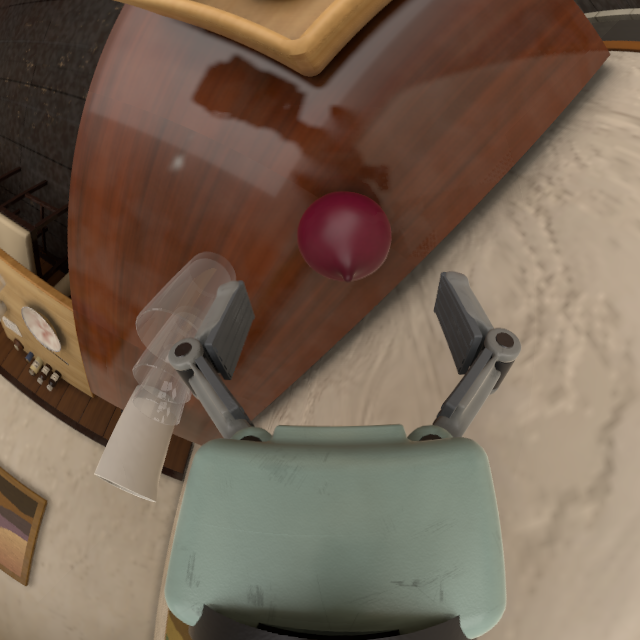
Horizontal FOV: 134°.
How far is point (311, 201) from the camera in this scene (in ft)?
0.709

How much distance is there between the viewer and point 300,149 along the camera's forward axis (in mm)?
186

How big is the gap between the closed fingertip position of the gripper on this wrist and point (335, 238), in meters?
0.057

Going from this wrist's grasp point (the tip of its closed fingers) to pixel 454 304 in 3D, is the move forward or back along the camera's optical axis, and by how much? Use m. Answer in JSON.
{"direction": "back", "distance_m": 0.029}

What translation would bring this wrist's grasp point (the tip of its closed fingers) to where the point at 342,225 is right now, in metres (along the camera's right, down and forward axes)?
(0.004, -0.049, 0.037)

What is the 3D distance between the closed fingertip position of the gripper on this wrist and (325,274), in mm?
72

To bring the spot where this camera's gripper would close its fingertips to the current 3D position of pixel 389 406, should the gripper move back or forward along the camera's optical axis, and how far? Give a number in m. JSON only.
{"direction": "forward", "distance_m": 0.082}

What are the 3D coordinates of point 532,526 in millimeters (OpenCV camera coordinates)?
(101, 98, 75)

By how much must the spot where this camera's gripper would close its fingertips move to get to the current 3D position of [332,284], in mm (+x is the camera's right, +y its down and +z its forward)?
(1, -22, 137)

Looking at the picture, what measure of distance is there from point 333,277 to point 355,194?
0.064 m

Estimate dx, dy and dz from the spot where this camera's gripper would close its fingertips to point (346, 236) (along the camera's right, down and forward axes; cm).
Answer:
(0.6, -4.2, 3.8)

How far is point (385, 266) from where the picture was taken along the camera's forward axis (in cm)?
25.4

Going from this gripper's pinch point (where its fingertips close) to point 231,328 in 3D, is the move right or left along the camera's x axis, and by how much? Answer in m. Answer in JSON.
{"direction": "left", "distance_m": 0.050}

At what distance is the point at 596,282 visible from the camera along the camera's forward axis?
9.7 centimetres

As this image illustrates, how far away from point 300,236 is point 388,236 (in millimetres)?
64

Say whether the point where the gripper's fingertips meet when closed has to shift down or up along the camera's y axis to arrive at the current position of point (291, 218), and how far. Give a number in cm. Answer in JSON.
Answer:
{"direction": "up", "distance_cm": 7.6}

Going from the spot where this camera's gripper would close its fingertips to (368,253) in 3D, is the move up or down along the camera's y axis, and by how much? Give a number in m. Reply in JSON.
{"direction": "up", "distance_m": 0.032}

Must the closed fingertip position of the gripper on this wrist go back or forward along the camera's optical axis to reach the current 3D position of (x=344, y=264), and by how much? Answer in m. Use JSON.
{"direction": "forward", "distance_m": 0.043}

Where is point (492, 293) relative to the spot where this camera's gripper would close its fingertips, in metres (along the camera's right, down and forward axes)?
(0.114, -0.006, 0.036)

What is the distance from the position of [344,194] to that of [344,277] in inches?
2.35
